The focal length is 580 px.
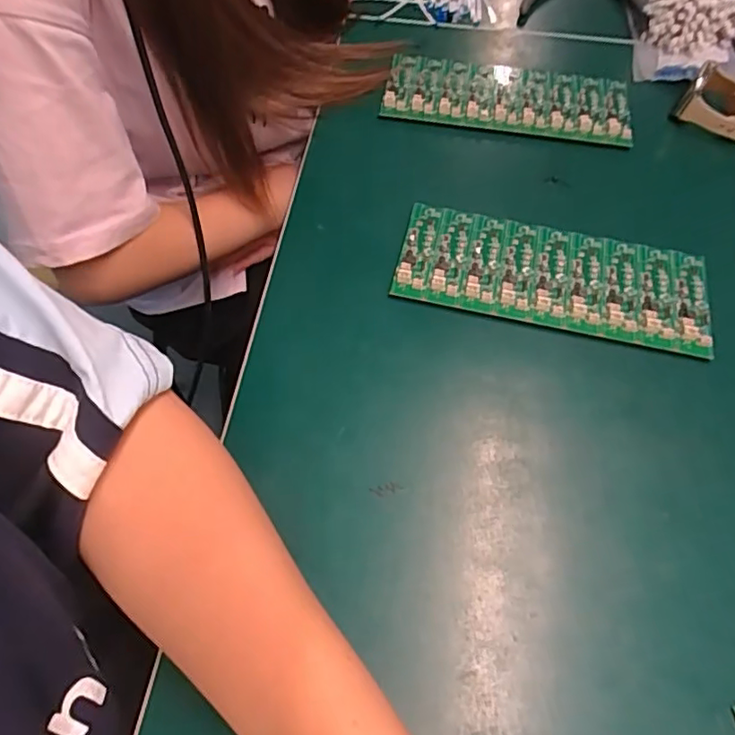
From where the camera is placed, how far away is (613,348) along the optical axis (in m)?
0.347

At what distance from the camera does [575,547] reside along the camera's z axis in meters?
0.287

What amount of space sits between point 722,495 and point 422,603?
16.9cm

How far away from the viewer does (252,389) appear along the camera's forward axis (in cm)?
33.2

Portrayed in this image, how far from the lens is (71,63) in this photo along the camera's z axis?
1.150 ft

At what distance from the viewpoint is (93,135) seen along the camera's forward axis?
0.374 m

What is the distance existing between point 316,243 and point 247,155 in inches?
5.41

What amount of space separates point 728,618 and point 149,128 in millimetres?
482

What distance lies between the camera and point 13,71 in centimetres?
33.2

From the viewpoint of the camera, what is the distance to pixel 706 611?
0.897ft

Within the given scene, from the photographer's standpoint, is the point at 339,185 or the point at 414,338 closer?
the point at 414,338

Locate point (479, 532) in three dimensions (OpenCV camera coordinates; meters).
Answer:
(0.056, 0.083, 0.290)

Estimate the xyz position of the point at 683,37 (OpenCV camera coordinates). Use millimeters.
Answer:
(273, -285, 497)

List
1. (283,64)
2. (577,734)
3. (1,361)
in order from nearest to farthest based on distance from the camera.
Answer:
(1,361)
(577,734)
(283,64)

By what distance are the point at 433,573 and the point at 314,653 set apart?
9.3 cm

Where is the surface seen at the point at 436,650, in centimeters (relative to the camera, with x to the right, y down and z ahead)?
(3.2, 13.0, 26.4)

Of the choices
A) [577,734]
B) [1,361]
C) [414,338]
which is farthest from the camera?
[414,338]

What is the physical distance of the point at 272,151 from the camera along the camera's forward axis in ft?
1.792

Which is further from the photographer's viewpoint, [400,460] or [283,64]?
[283,64]

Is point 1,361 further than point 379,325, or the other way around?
point 379,325

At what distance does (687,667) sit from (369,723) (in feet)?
0.533

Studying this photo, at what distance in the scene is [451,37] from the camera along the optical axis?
528mm

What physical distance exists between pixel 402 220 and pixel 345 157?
7.8cm
